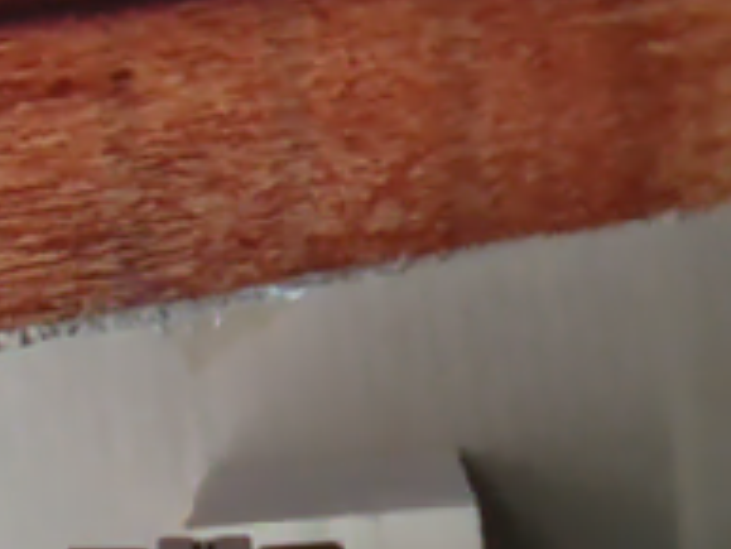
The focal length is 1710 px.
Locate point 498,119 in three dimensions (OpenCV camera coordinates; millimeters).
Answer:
(31, -36, 402)

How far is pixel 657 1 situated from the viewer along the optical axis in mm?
401

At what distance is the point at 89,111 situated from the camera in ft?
1.309

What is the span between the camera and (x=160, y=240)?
0.402 m

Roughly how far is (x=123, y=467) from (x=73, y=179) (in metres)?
0.068

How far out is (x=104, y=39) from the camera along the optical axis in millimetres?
398

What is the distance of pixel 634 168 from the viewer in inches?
15.90

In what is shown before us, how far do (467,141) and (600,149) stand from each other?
3.1 cm

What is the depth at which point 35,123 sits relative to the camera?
39.9cm

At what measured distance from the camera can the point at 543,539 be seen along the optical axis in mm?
404

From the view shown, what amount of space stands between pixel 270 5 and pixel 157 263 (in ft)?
0.218

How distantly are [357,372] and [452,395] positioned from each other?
22mm

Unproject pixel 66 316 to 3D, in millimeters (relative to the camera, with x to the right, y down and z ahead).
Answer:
(-71, 10, 403)

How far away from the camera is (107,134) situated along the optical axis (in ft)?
1.311

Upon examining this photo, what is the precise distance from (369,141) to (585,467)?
3.51 inches

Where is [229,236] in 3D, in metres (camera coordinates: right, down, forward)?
(-0.032, -0.009, 0.403)

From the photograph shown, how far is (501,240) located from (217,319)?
6.9 centimetres

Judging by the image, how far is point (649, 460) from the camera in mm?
403
